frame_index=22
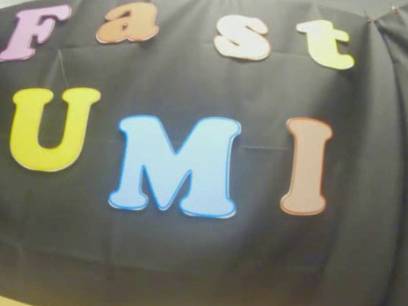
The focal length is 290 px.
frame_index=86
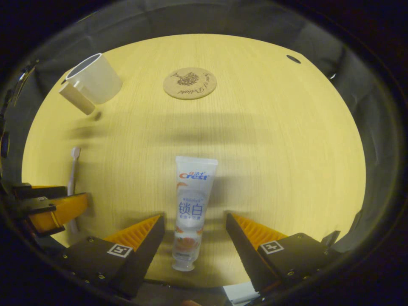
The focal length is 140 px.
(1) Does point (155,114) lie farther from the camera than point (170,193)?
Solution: yes
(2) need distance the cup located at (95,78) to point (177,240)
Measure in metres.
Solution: roughly 0.274 meters
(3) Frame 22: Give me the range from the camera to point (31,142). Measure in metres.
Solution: roughly 0.778 meters
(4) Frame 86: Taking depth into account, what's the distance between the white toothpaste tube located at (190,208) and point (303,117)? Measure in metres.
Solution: roughly 0.248 meters
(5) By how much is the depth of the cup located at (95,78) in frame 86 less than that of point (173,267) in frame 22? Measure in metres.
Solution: 0.570 meters
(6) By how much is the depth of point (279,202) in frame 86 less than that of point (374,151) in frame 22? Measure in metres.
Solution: 0.662 meters
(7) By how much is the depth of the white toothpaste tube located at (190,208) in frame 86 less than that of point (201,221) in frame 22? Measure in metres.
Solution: 0.620 meters
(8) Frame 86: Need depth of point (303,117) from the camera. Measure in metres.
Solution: roughly 0.191 meters
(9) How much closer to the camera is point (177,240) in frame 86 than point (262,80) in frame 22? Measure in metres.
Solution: 0.800 meters
